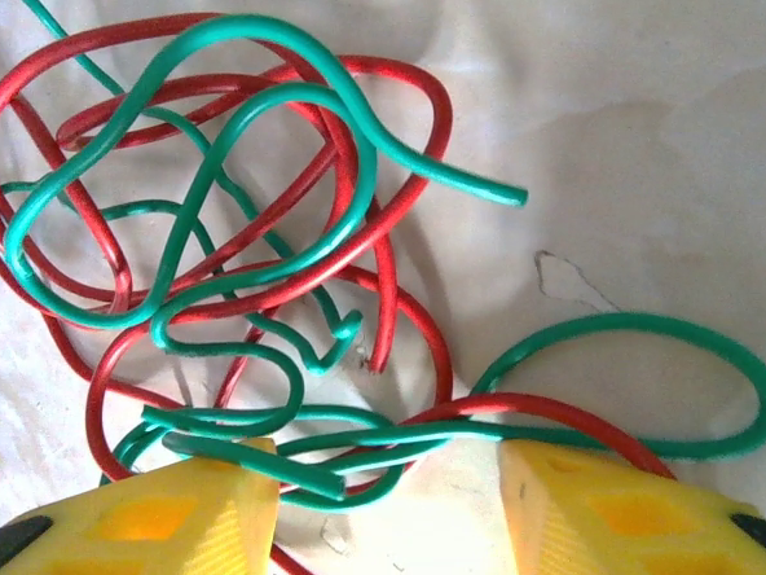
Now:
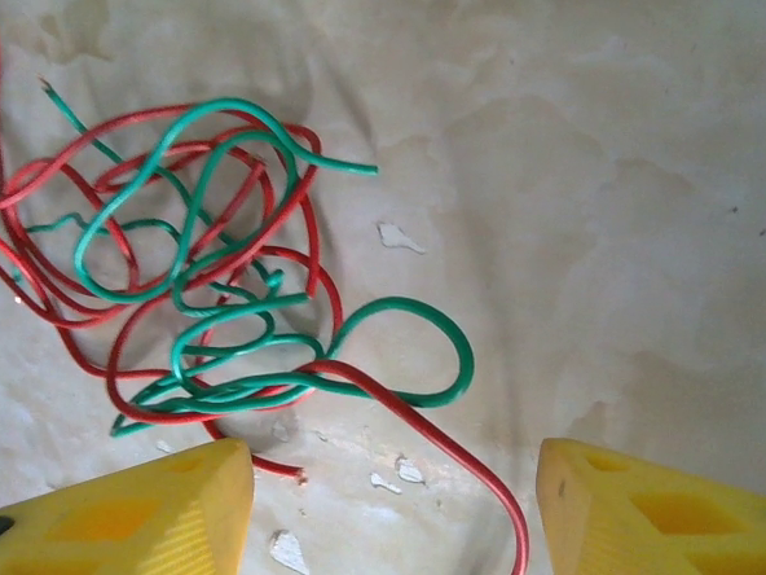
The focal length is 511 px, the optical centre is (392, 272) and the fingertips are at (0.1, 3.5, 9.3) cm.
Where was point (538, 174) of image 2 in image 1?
out of view
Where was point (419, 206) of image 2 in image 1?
[628, 236]
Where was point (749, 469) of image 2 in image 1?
out of view
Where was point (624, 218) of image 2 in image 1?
out of view
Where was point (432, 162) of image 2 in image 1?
[668, 154]
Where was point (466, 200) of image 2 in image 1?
[730, 235]
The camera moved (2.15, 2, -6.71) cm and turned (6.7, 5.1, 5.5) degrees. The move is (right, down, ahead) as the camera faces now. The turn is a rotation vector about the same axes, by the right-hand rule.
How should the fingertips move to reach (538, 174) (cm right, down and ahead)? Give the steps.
Match in image 1: out of view, so can't triangulate
Estimated depth: about 13.8 cm
Right of the camera = (x - centre x) * depth / focal length = (538 - 392) * 13.8 / 511 = 3.9 cm
Down from the camera = (y - centre y) * depth / focal length = (174 - 272) * 13.8 / 511 = -2.6 cm
From the fingertips = (right, down, depth) - fingertips = (3.9, -2.6, 13.8) - (0.1, 3.5, 9.3) = (3.8, -6.1, 4.5) cm
Between the fingers? no
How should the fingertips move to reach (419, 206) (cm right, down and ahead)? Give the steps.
Match in image 1: (628, 236)
Lens distortion: small
Without the rotation = (628, 236) rotated by (-6.7, -5.1, -5.5) degrees = (573, 277)
Disparity in x = 573 - 419 = 154 px
Pixels from centre = 573 - 392 = 181 px
Depth = (focal length * move right - pixels from centre * move ahead) / disparity = (511 * 2.15 - 181 * (-6.71)) / 154 = (1098.65 - (-1214.51)) / 154 = 2313.16 / 154 = 15.0 cm
Right of the camera = (x - centre x) * depth / focal length = (419 - 392) * 15.0 / 511 = 0.8 cm
Down from the camera = (y - centre y) * depth / focal length = (206 - 272) * 15.0 / 511 = -1.9 cm
From the fingertips = (right, down, depth) - fingertips = (0.8, -1.9, 15.0) - (0.1, 3.5, 9.3) = (0.7, -5.4, 5.7) cm
Between the fingers? no
